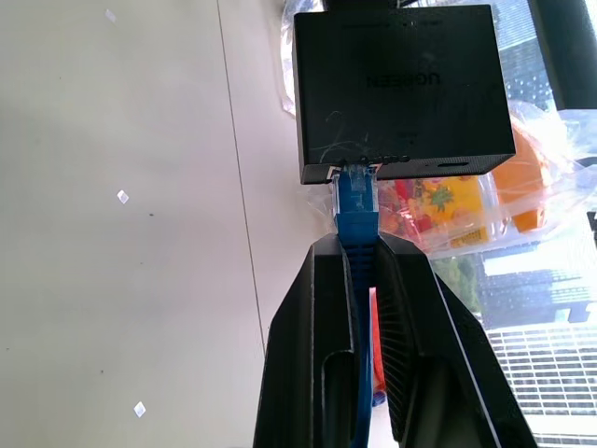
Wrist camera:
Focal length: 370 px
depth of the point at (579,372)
0.73 metres.
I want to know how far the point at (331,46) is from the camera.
0.10 metres.
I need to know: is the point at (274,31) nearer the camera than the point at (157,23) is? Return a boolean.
False
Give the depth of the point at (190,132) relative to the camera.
0.25 metres.
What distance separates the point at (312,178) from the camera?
0.10 metres.
